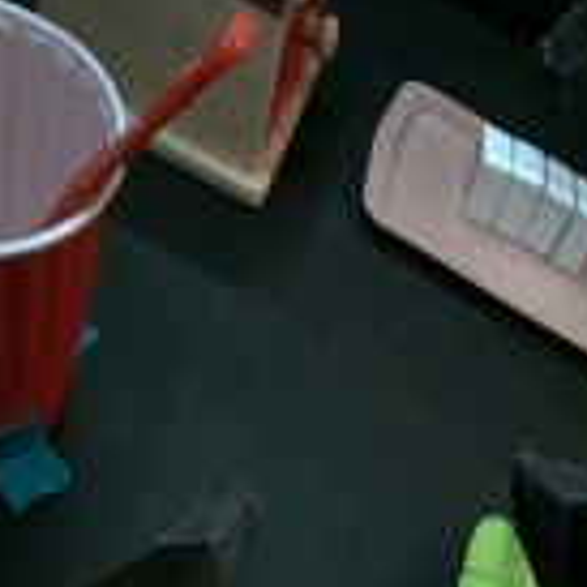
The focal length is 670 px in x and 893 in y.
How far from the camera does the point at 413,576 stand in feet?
1.01

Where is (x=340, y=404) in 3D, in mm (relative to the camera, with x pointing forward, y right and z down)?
(355, 25, 45)

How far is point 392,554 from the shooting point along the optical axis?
0.31 metres

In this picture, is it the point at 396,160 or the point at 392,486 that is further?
the point at 396,160

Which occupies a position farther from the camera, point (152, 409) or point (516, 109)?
point (516, 109)

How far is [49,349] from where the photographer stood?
254mm

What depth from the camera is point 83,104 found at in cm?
27.0

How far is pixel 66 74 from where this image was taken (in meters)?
0.27

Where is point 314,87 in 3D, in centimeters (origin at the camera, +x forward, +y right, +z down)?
(51.8, 1.7, -11.4)

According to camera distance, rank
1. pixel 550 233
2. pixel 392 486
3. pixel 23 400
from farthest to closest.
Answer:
1. pixel 550 233
2. pixel 392 486
3. pixel 23 400

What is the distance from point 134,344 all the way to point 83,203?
119 millimetres

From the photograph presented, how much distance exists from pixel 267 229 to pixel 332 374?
0.09 metres

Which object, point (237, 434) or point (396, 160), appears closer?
point (237, 434)

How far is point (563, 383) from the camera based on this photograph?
16.48 inches

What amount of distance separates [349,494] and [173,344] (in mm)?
105

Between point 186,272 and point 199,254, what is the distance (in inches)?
0.54

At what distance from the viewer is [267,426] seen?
0.34 m

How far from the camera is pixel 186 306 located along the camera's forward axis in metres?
0.36

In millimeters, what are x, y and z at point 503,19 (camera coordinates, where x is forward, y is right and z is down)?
(682, 212, -207)

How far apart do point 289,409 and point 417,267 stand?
0.14 meters

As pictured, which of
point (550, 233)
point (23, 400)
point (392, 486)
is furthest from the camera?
point (550, 233)

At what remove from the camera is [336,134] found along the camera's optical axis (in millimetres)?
492

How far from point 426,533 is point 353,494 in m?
0.04
